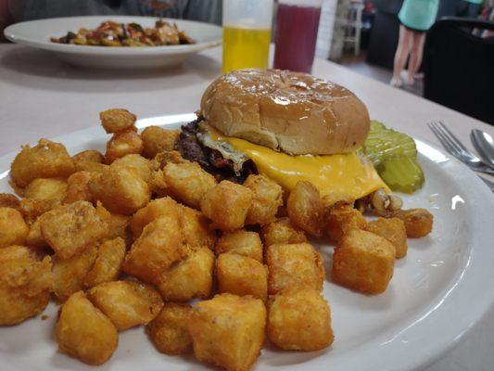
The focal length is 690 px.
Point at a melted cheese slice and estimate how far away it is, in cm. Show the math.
Pixel: (310, 168)
Edges: (211, 138), (389, 190)
Size in the image = √((389 - 211)² + (190 - 138)²) = 185 px
Physical size ≈ 11.2 cm
Depth = focal length · physical size / size in the image = 690 · 11.2 / 185 = 41.8 cm
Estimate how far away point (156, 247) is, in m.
0.328
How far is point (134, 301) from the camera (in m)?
0.325
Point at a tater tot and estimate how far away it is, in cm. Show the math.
Pixel: (85, 331)
Edges: (66, 301), (106, 361)
Size in the image = √((106 - 66)² + (361 - 301)²) = 72 px
Physical size ≈ 3.2 cm
Depth = focal length · physical size / size in the image = 690 · 3.2 / 72 = 30.7 cm
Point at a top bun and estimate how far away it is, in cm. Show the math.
Pixel: (286, 112)
Edges: (203, 95), (368, 127)
Size in the image = √((368 - 203)² + (127 - 95)²) = 168 px
Physical size ≈ 10.3 cm
Depth = focal length · physical size / size in the image = 690 · 10.3 / 168 = 42.3 cm
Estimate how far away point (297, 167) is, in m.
0.414
